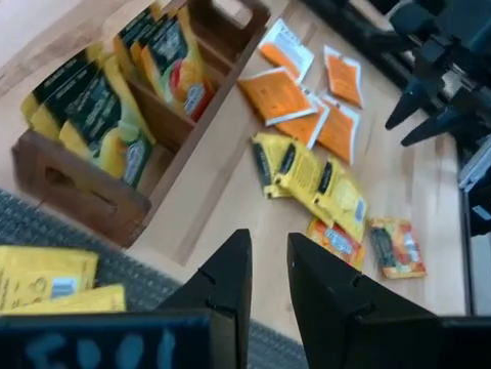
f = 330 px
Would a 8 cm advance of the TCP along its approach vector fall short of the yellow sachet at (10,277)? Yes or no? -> no
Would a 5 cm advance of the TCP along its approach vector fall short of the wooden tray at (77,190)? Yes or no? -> yes
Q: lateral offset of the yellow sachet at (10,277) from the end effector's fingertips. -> left: 13.7 cm
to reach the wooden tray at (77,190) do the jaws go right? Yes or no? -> no
